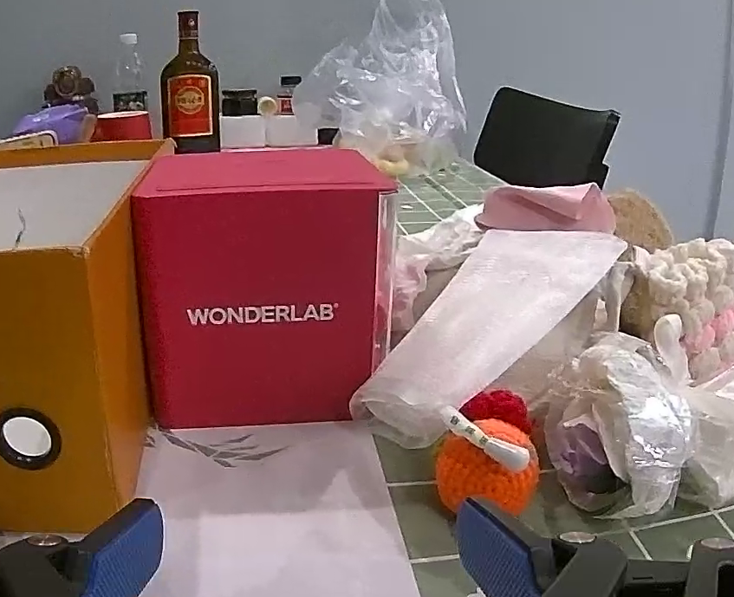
farther from lens, the spot at (568, 35) or the orange crochet ball: The spot at (568, 35).
depth to the red WONDERLAB box at (259, 305): 30 cm.
